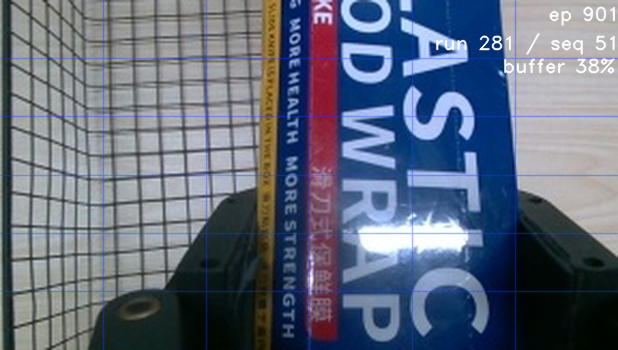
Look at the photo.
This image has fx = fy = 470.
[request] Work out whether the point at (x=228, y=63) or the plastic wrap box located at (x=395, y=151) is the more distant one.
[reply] the point at (x=228, y=63)
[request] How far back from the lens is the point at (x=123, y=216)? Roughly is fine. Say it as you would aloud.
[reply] twenty-six centimetres
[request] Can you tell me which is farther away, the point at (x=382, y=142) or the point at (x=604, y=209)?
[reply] the point at (x=604, y=209)
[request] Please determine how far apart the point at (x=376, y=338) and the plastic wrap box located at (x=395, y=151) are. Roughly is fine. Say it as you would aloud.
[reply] three centimetres
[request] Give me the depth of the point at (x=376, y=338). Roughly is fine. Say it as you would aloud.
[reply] eight centimetres
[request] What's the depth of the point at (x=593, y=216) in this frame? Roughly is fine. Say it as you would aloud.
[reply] twenty-seven centimetres
